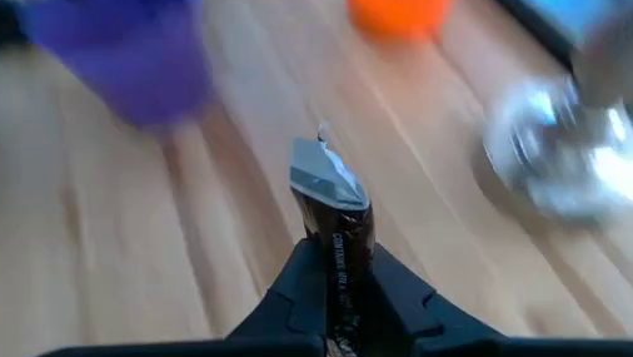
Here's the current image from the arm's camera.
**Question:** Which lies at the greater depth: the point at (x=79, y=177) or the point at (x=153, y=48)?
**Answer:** the point at (x=79, y=177)

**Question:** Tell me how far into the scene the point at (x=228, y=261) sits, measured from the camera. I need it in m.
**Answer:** 0.344 m

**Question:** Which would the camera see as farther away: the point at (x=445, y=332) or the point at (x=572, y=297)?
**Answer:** the point at (x=572, y=297)

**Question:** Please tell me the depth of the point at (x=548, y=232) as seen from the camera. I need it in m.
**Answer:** 0.335 m

